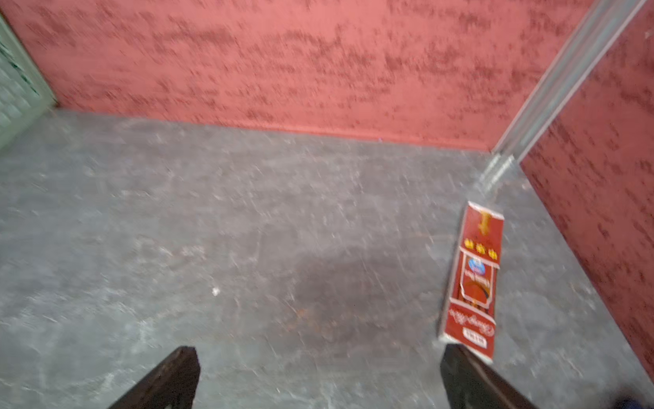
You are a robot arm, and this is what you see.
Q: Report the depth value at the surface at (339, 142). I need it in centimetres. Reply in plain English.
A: The surface at (339, 142) lies at roughly 46.4 centimetres from the camera.
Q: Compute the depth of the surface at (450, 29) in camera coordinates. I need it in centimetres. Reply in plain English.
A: The range from the camera to the surface at (450, 29) is 38.7 centimetres.
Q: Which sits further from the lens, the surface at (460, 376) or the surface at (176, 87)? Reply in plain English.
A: Depth comparison of the surface at (176, 87) and the surface at (460, 376): the farther is the surface at (176, 87).
